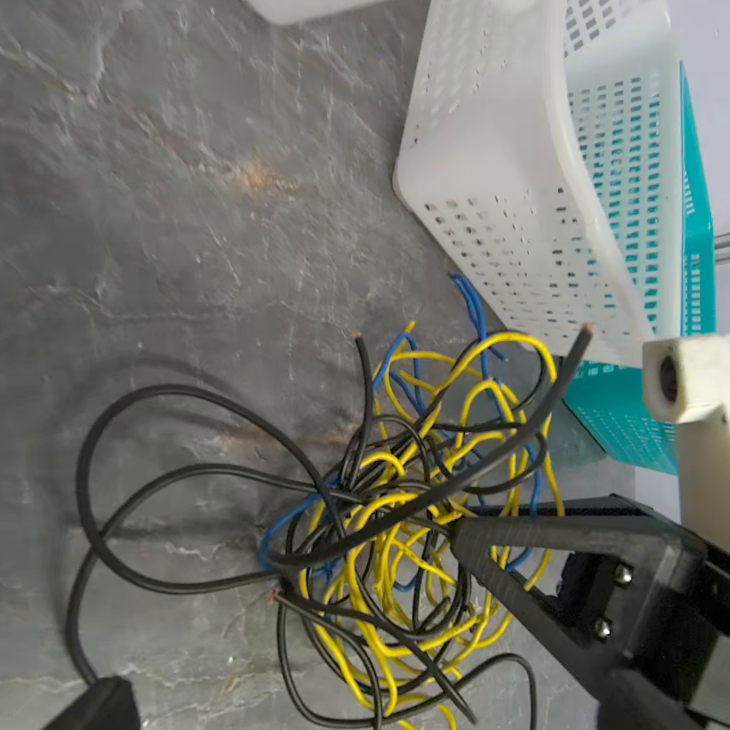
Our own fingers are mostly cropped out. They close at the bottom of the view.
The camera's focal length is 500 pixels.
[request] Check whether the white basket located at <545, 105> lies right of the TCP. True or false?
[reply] true
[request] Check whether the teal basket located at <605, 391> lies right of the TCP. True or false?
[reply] true
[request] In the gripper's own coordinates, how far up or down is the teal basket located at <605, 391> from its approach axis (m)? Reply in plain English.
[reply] In the gripper's own frame, the vertical correction needed to align with the teal basket located at <605, 391> is 0.090m down.
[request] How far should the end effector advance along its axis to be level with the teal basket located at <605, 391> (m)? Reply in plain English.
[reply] The teal basket located at <605, 391> lies ahead of the gripper tips, along the gripper axis, by 0.343m.
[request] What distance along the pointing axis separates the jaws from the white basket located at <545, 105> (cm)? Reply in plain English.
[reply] Measured along the approach axis, the fingertips are short of the white basket located at <545, 105> by 15.1cm.
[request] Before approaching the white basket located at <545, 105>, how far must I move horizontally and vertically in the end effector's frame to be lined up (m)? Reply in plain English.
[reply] The in-plane displacement from the gripper axis to the white basket located at <545, 105> amounts to 0.071m right and 0.101m up.
